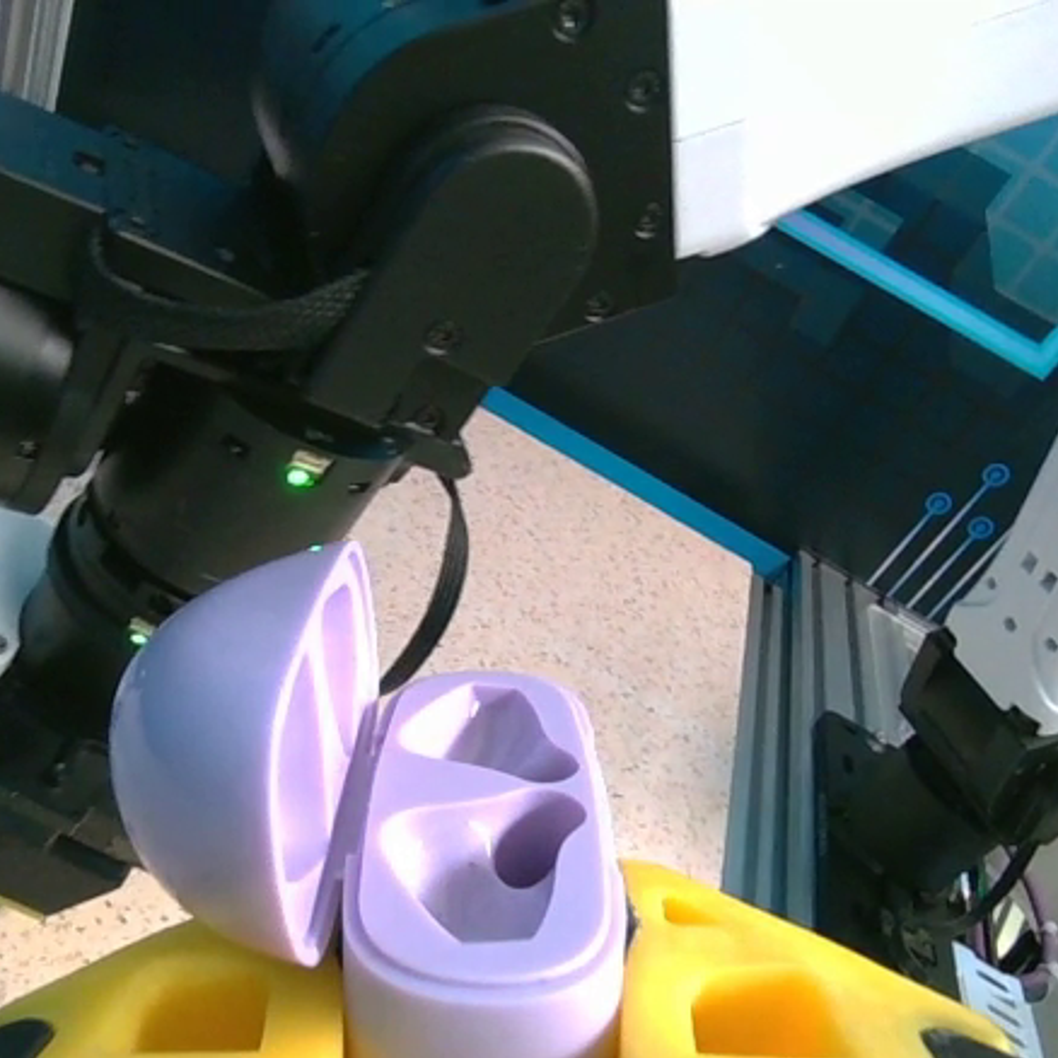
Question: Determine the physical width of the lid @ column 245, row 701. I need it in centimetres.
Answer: 1.9

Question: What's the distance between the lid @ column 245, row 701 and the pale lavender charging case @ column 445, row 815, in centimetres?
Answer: 1.8

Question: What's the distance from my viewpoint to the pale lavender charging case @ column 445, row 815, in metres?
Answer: 0.071

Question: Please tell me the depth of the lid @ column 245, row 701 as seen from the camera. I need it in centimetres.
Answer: 6.4

